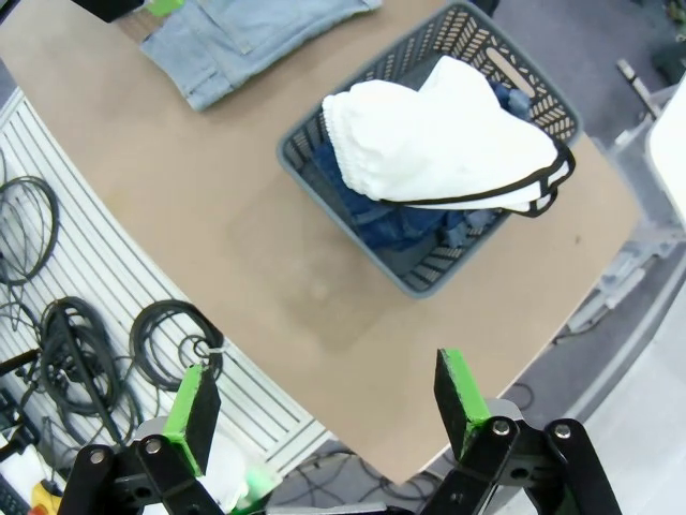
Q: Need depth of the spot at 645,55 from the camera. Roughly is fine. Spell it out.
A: one hundred thirty-seven centimetres
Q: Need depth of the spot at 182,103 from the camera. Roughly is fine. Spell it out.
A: fifty centimetres
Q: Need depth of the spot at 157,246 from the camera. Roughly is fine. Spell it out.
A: fifty-one centimetres
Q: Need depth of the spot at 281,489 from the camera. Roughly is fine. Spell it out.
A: one hundred forty-two centimetres
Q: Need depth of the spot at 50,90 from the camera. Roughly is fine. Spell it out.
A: forty-nine centimetres
